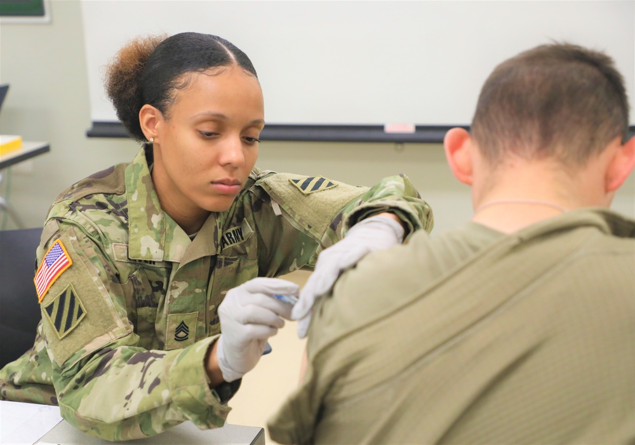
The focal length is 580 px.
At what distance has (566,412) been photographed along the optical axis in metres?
0.60

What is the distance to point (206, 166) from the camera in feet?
3.99

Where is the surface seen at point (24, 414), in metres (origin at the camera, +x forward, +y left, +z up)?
(1.06, 0.54, -0.35)

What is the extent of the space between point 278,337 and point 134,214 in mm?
1440

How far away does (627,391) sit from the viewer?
23.6 inches

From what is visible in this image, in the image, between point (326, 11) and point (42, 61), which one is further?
point (42, 61)

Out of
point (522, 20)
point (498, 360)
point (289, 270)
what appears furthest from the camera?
point (522, 20)

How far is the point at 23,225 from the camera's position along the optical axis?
11.1 feet

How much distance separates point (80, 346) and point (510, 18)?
2.27 m

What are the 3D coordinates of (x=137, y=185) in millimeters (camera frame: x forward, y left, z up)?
(1324, 412, 85)

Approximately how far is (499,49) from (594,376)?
2.28m

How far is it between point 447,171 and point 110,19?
186 centimetres

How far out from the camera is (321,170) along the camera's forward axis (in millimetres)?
2998

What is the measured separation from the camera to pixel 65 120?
3256 millimetres

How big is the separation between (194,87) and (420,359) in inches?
31.6

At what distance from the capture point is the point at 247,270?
1427 mm

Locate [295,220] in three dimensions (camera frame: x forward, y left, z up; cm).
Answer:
(141, 5, 1)

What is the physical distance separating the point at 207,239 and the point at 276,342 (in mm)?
1322

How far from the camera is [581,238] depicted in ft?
2.00

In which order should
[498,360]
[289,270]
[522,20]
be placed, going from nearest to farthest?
1. [498,360]
2. [289,270]
3. [522,20]

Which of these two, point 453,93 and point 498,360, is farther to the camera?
point 453,93

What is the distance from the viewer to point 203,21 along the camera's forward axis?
9.34 ft

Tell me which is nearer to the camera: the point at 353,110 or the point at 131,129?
the point at 131,129
